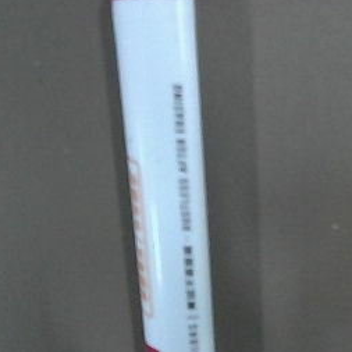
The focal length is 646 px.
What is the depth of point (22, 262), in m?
0.15
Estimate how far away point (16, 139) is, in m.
0.14
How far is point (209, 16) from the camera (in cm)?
13.1
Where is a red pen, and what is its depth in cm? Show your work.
Location: (157, 221)
Edges: (135, 240), (207, 234)
Size in the image = √((207 − 135)² + (240 − 234)²) = 72 px
Actual size ≈ 1.5 cm
Depth = focal length × actual size ÷ size in the image = 646 × 1.5 ÷ 72 = 13.5 cm
